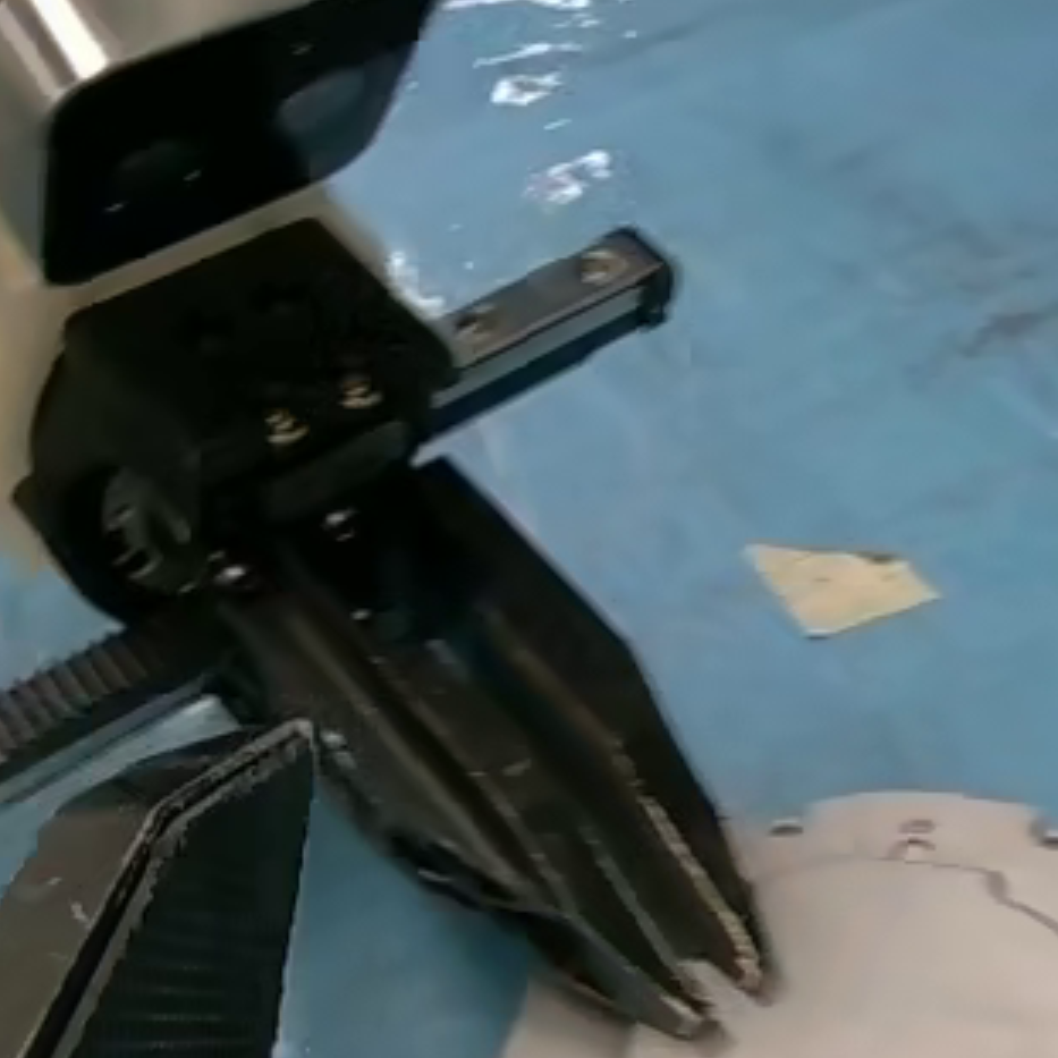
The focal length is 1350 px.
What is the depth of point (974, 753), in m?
0.226
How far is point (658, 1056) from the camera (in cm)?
14.6
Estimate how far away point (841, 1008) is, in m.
0.147
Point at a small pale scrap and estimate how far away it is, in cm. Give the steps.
Pixel: (835, 590)
Edge pixels: (774, 589), (934, 599)
Apparent size = sqrt((934 - 774)^2 + (599 - 589)^2) = 160 px
Actual size: about 3.0 cm
Depth = focal length * actual size / apparent size = 1350 * 3.0 / 160 = 25.3 cm
